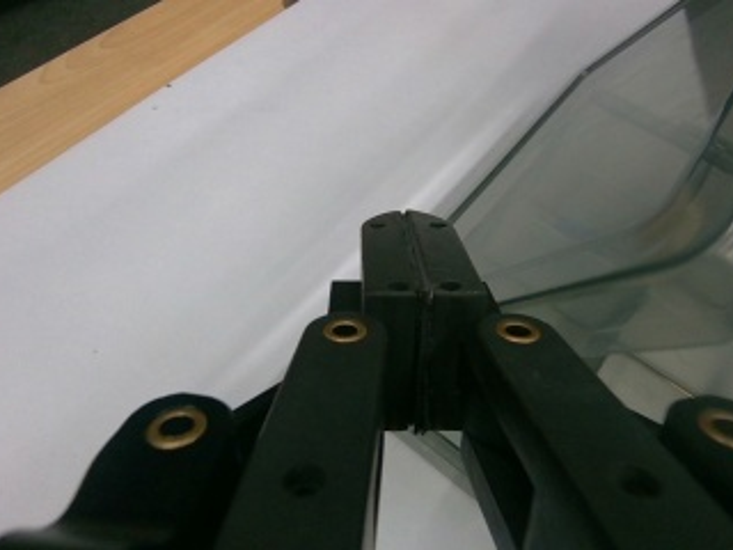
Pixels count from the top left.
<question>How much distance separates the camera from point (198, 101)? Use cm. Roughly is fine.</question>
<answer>29 cm</answer>
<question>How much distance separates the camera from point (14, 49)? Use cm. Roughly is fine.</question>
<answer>127 cm</answer>
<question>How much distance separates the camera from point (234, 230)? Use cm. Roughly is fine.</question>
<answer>25 cm</answer>
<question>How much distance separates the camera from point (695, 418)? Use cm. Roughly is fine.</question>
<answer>6 cm</answer>
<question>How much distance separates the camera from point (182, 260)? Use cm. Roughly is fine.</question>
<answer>24 cm</answer>
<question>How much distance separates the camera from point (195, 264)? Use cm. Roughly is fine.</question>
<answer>24 cm</answer>
